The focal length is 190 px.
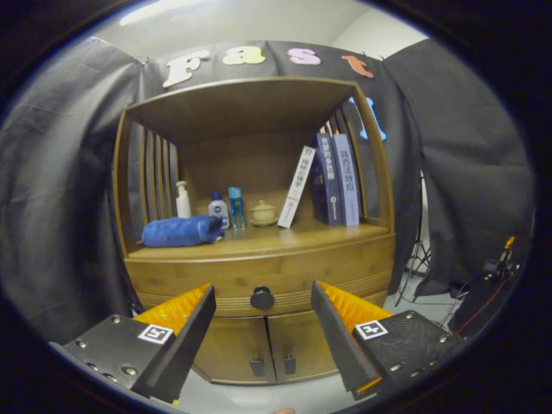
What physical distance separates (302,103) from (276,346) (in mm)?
670

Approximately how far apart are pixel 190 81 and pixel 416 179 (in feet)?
4.457

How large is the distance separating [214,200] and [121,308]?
0.673m

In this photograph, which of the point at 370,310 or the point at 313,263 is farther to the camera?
the point at 313,263

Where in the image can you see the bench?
(294, 237)

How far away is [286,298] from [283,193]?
1.441 ft

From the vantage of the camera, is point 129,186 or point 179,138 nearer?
point 179,138

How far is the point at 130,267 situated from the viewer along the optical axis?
263 mm

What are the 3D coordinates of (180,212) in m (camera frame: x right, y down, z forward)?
(-0.291, 0.017, 0.526)

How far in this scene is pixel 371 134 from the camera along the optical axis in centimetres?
34.0

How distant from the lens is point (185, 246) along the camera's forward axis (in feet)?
1.154

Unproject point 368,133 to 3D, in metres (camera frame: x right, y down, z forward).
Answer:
(0.204, -0.187, 0.348)

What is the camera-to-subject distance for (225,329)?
0.277 metres

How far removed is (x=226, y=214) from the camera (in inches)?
22.83

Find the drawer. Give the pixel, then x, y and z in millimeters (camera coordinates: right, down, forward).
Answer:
(259, 273), at (-26, 125, 289)

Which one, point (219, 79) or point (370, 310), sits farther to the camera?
point (219, 79)

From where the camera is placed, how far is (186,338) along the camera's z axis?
0.064 metres

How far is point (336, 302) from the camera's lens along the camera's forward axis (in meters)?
0.106

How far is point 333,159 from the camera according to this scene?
0.451m
